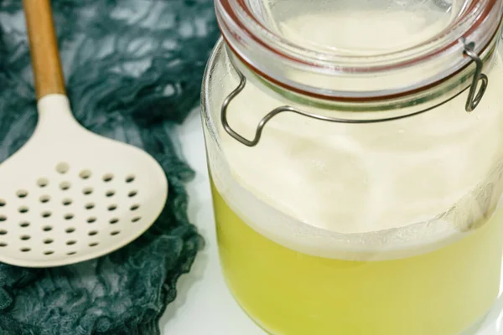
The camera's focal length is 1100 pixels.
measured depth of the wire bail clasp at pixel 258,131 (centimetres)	42
